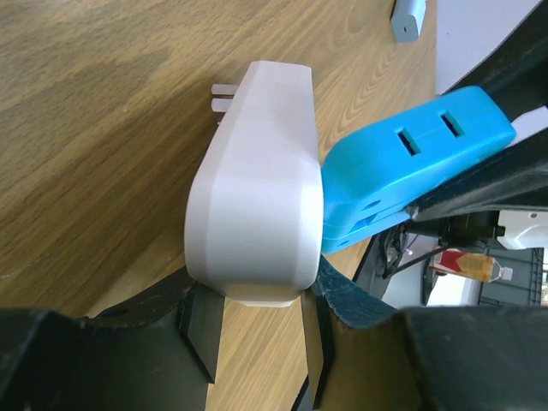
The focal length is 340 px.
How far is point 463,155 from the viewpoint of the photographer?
0.08 meters

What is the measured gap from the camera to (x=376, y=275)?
1.590ft

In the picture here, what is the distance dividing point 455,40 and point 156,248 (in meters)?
0.66

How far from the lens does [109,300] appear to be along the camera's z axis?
14.2 centimetres

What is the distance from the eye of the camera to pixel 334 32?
0.888 ft

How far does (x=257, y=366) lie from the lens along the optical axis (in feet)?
0.83

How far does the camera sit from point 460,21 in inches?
22.58

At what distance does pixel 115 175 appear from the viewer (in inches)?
5.35

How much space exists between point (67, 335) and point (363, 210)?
0.07 m

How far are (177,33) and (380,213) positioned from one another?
0.12 m

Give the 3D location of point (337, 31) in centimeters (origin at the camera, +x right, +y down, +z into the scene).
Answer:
(5.1, -14.8, 27.5)

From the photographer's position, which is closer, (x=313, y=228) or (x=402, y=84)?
(x=313, y=228)

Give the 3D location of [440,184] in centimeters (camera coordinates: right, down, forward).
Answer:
(5.0, -0.8, 10.1)

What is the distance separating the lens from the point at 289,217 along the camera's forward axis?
81mm

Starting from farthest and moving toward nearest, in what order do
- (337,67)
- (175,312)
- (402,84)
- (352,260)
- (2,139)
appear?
(402,84), (352,260), (337,67), (2,139), (175,312)

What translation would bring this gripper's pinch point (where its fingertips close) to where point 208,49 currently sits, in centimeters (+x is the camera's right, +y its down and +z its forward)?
(-2.8, -9.6, 1.6)

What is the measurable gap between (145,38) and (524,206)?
0.521ft

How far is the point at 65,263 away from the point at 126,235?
0.084 feet

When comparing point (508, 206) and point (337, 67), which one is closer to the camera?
point (508, 206)

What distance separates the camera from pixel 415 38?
0.39 m

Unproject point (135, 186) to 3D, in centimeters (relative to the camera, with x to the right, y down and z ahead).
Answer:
(-6.1, -1.0, 14.4)

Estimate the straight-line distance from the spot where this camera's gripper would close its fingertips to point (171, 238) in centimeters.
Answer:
4.9

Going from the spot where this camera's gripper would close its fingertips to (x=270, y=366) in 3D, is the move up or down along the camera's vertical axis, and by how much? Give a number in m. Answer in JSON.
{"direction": "down", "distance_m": 0.110}

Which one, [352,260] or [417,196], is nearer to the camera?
[417,196]

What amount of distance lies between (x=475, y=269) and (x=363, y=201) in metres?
0.71

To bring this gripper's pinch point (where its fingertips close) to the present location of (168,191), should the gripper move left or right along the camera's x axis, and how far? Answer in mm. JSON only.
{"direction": "left", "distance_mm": 46}

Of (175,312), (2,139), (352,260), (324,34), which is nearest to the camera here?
(175,312)
